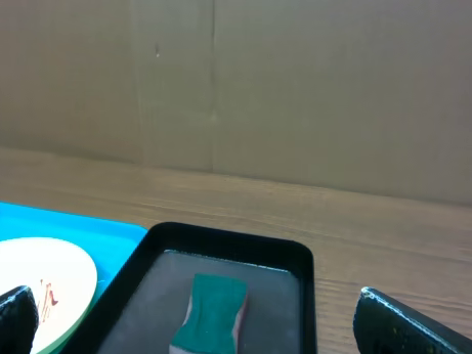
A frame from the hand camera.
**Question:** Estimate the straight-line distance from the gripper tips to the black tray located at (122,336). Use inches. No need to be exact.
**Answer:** 10 inches.

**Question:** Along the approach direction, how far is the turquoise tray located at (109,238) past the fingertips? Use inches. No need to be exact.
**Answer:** 12 inches.

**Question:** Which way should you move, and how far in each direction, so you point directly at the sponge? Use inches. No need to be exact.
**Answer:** 0 inches to the right and 6 inches down.

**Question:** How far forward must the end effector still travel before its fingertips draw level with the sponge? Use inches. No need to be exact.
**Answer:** 5 inches.

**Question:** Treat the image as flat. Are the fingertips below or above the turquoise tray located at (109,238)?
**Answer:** Below.

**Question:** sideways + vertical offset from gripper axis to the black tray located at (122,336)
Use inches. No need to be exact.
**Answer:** 3 inches to the left and 7 inches down.

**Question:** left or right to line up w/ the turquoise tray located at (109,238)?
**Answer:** Left.

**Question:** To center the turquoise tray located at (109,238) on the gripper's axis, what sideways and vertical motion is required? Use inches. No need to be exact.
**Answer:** 5 inches to the left and 7 inches down.

